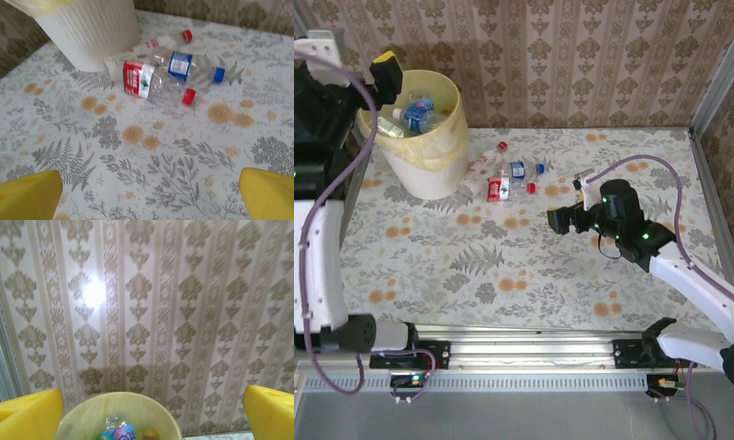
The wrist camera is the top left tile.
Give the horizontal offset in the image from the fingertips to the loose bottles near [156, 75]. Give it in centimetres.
Right 1.8 centimetres.
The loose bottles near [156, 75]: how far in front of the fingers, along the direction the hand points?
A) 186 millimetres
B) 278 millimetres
B
